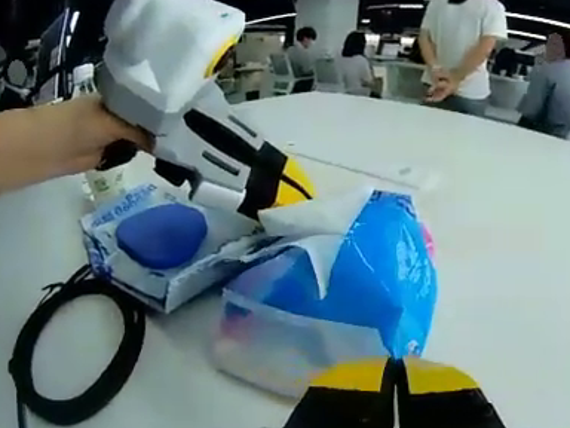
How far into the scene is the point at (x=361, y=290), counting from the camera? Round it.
12 centimetres
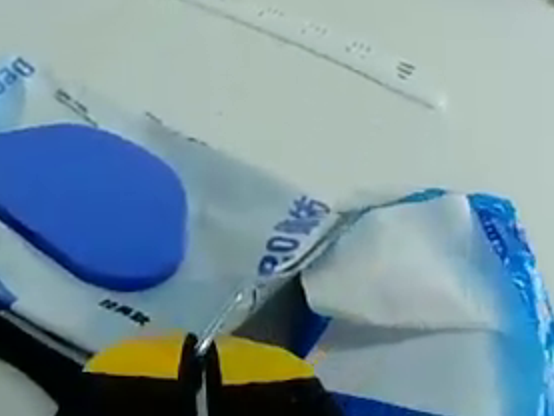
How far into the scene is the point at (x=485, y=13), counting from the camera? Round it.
50 centimetres
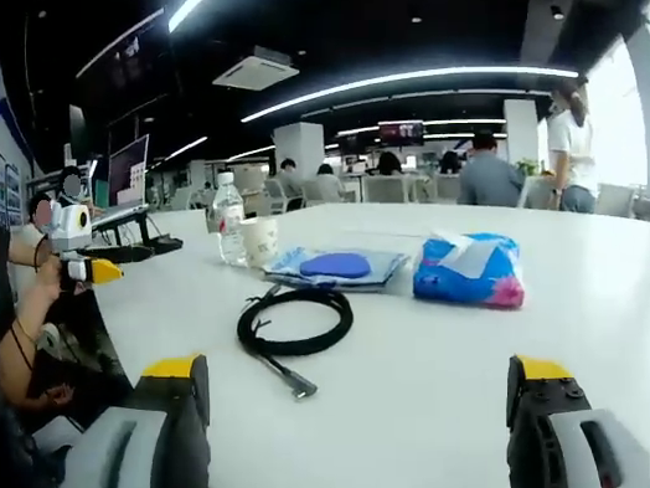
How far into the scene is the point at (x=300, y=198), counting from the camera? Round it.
353 centimetres
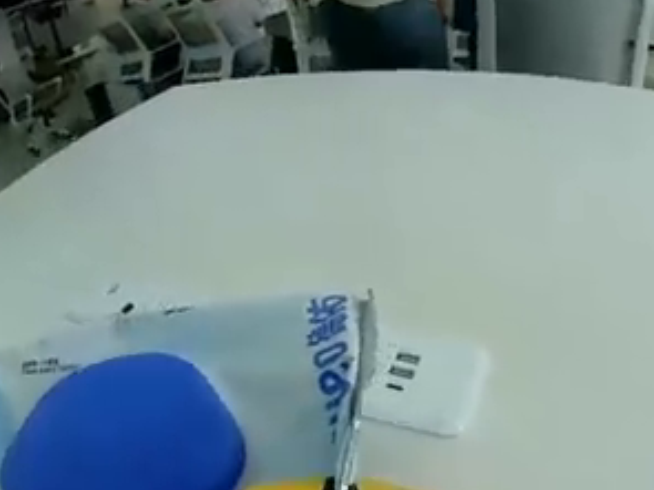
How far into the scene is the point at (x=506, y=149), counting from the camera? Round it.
44 centimetres
